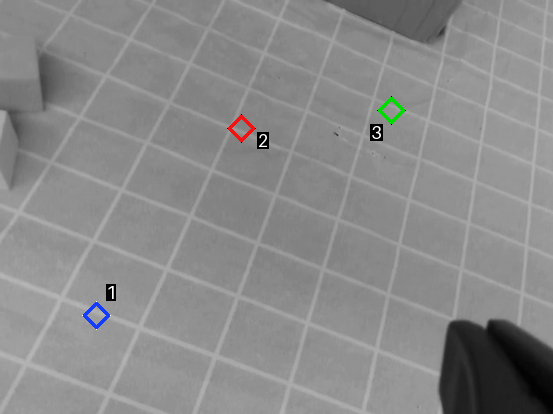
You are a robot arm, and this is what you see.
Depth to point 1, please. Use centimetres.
32.2
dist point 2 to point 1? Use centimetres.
17.2
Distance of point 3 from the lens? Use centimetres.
44.5
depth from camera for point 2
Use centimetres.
40.2
